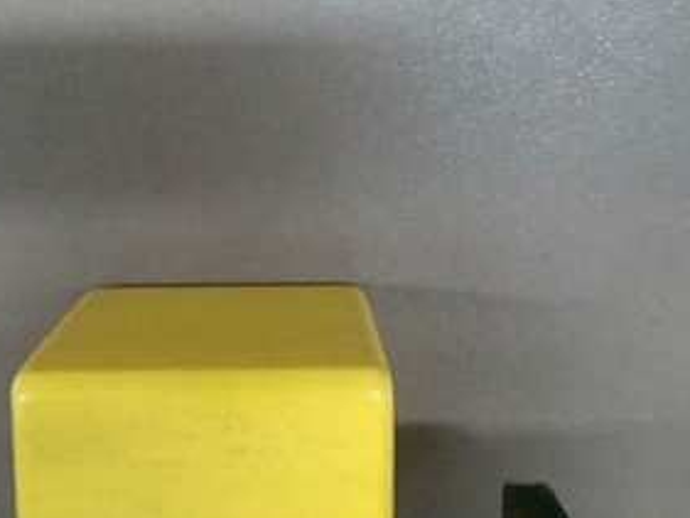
The spot at (624, 47) appears at a camera distance of 166 mm.
Going straight from the spot at (11, 268) to the block seen at (202, 487) covers 66 mm.
The depth of the spot at (261, 516) is 125 mm.
The spot at (337, 204) and the spot at (84, 472) sit about 67 mm from each other.
The actual distance between the spot at (408, 18) and the spot at (261, 516) is close to 86 mm.
